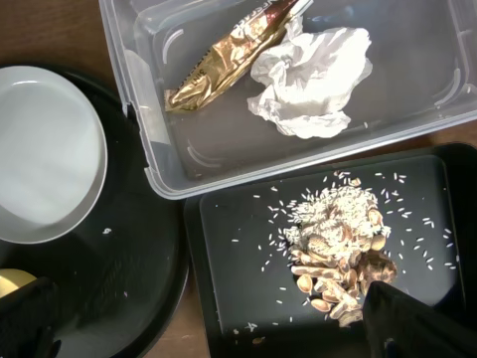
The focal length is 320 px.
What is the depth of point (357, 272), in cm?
31.4
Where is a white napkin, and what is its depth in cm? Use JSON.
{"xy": [312, 69], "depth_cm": 27.3}
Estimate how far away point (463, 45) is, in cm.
30.9
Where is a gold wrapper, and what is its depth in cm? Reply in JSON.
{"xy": [256, 34], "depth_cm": 30.3}
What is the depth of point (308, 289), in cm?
33.1
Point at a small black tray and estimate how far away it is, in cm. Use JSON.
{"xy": [444, 190], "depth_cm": 31.7}
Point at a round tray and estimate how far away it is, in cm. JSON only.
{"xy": [115, 264], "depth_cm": 35.4}
